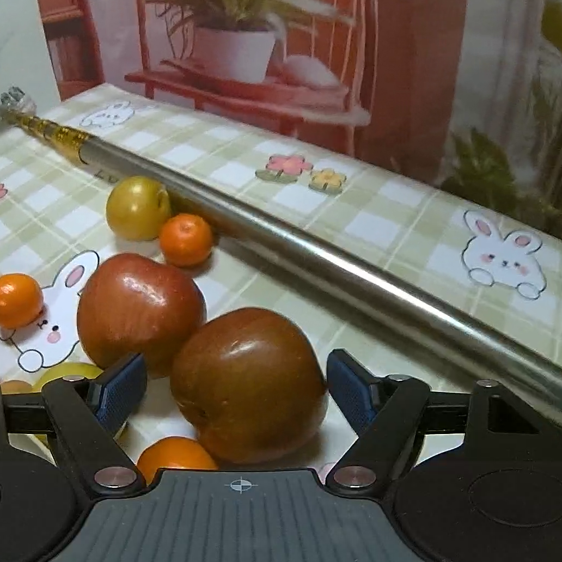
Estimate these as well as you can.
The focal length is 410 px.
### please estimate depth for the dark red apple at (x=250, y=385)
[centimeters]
14.6

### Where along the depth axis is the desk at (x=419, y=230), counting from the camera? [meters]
0.287

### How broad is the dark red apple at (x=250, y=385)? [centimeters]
5.8

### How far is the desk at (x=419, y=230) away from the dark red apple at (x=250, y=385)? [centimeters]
20.6

